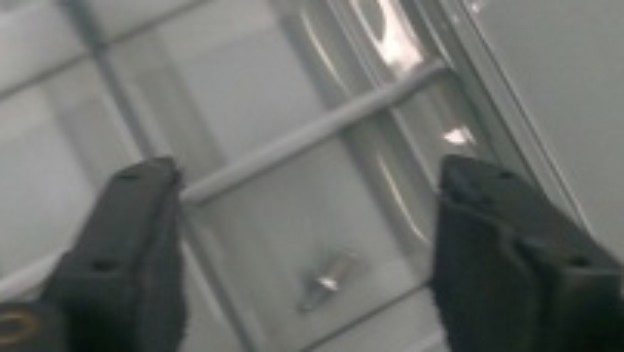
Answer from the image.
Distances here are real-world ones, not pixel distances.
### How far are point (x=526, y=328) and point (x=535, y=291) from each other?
0.005 meters.

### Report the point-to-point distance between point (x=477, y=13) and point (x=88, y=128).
0.106 meters.

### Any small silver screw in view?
Yep.

